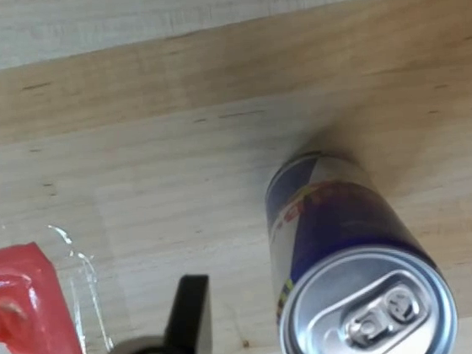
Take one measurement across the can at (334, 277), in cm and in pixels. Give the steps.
True span ~ 4.8 cm
Endpoints: (273, 284), (437, 267)
Apparent span = sqrt((437 - 273)**2 + (284 - 267)**2) = 165 px
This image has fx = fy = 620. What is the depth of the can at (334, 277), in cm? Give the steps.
Distance from the camera = focal length * true span / apparent span = 620 * 4.8 / 165 = 18.0 cm
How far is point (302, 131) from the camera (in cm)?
27.8
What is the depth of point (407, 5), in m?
0.262
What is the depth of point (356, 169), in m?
0.260
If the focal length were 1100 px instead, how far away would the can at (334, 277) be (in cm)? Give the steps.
Distance from the camera = focal length * true span / apparent span = 1100 * 4.8 / 165 = 32.0 cm
